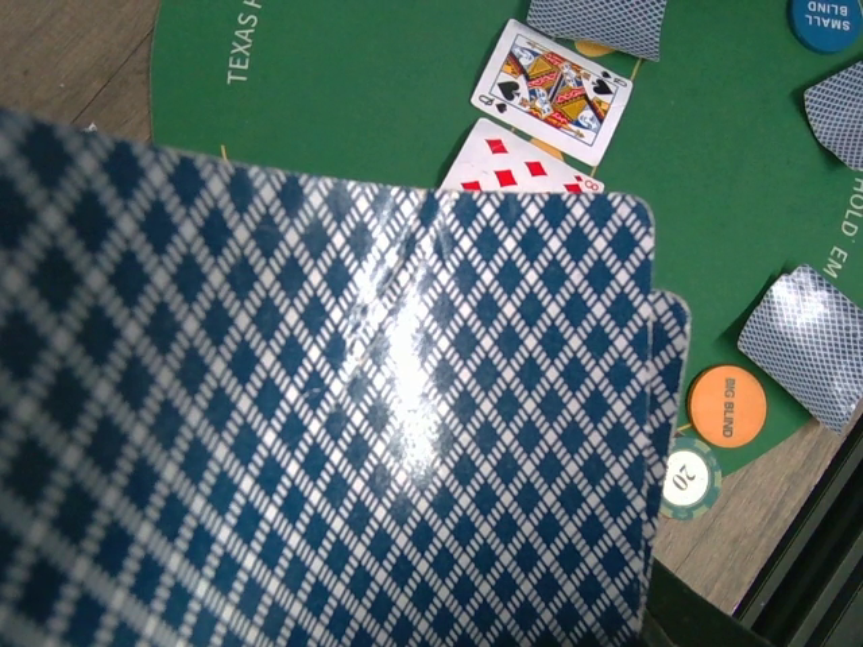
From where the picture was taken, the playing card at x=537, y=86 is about 310mm away.
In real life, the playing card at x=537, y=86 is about 84mm long.
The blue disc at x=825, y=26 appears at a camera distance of 335mm.
